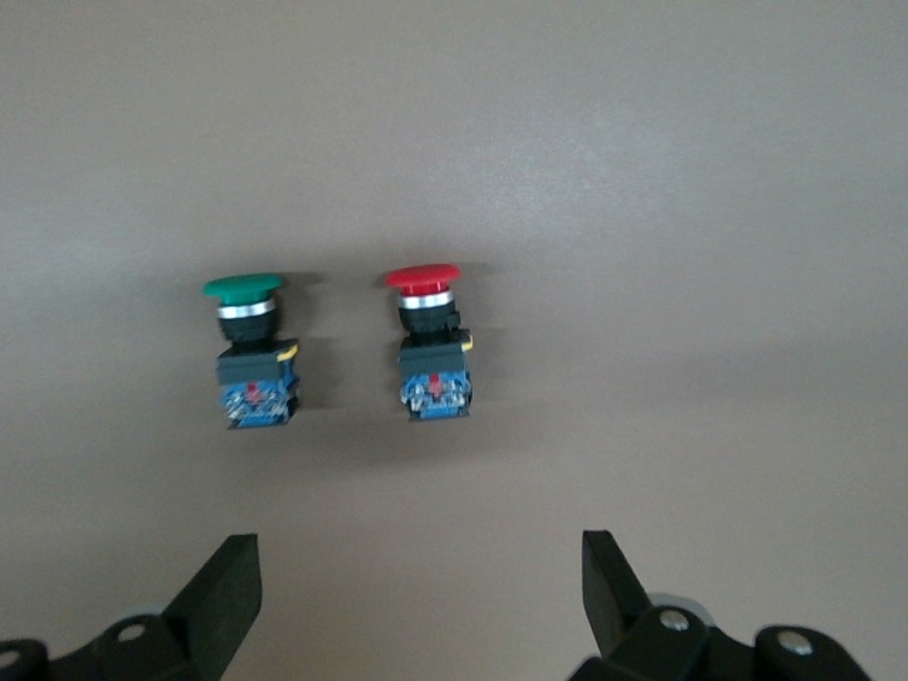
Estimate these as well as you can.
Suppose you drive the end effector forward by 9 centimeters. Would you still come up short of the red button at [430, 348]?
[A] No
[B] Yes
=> B
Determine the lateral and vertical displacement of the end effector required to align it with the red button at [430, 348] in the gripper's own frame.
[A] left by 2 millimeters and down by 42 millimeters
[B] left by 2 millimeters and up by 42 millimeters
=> B
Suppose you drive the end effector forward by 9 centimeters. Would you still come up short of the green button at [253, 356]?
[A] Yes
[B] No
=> A
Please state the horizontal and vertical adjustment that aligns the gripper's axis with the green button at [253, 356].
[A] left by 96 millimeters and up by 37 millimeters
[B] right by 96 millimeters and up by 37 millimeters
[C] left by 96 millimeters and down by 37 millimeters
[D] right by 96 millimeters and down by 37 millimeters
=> A
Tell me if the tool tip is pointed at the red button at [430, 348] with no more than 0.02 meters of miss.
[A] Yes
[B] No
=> B
